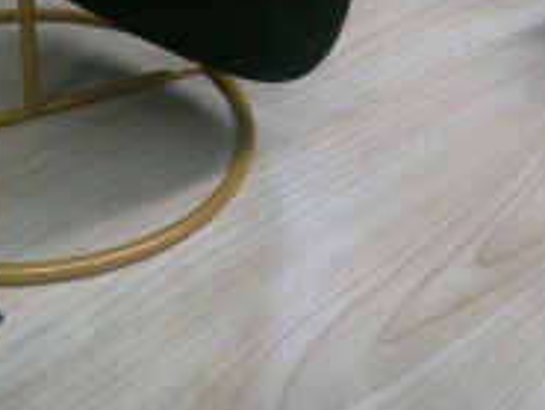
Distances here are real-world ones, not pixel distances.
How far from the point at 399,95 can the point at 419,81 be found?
1.8cm

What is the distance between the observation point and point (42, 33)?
26.7 centimetres

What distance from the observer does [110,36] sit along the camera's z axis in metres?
0.274

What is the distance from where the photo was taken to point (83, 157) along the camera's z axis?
21.1 centimetres

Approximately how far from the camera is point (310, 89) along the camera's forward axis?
0.877ft

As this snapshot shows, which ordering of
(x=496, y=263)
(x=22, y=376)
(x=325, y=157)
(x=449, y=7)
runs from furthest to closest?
(x=449, y=7) → (x=325, y=157) → (x=496, y=263) → (x=22, y=376)

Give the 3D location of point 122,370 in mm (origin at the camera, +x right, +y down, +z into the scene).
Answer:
(-37, 40, 155)

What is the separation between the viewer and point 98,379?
153 mm

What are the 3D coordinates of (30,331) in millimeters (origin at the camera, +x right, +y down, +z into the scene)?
(-61, 32, 159)

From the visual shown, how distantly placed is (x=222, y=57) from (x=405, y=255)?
8.4cm

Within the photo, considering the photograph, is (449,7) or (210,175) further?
(449,7)

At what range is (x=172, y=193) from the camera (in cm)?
20.6

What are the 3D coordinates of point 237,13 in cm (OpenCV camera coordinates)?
(-1.0, -5.4, 17.6)

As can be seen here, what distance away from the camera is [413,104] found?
10.71 inches

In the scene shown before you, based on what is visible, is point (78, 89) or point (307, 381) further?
point (78, 89)

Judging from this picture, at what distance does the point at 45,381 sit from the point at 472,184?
16.0 centimetres

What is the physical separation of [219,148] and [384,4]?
169 millimetres

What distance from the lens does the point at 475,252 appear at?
0.209 m

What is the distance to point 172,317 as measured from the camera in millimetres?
170

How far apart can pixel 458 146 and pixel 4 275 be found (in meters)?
0.173

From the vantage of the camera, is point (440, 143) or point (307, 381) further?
point (440, 143)

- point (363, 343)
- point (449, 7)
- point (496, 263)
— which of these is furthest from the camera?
point (449, 7)
